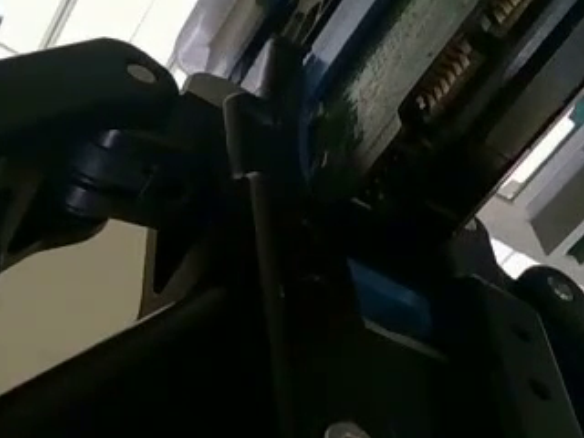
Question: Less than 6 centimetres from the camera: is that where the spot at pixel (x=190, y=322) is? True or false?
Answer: false

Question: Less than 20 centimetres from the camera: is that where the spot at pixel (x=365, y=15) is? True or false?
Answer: true

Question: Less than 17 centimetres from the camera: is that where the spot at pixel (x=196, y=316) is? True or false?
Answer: true

